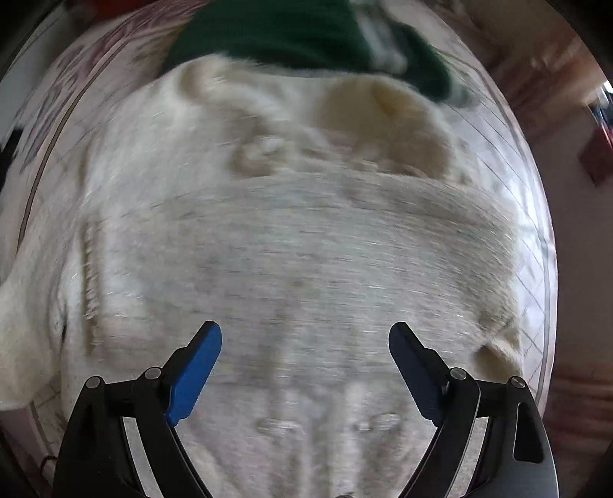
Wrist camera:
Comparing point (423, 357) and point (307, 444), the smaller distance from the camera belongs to point (423, 357).
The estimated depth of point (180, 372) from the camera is 67 millimetres.
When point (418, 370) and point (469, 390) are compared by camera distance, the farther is point (418, 370).
